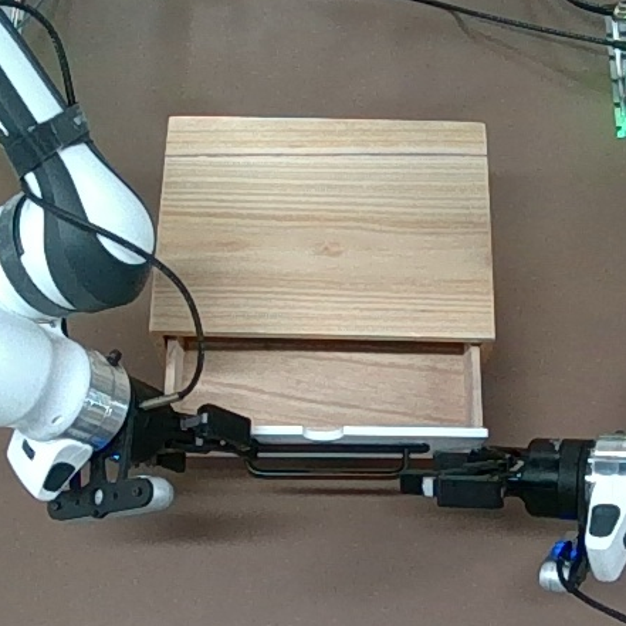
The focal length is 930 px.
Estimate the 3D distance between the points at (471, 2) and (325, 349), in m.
0.648
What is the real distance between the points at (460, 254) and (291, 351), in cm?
20.7
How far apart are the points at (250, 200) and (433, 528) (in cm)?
42.6
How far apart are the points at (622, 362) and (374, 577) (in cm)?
41.2
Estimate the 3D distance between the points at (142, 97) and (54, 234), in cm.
70.7
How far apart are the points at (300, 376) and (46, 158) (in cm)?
41.6
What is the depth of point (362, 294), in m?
0.938
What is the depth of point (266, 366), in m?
1.008
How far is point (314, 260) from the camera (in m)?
0.952
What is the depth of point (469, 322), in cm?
93.1
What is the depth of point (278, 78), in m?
1.276
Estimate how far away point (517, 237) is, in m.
1.206
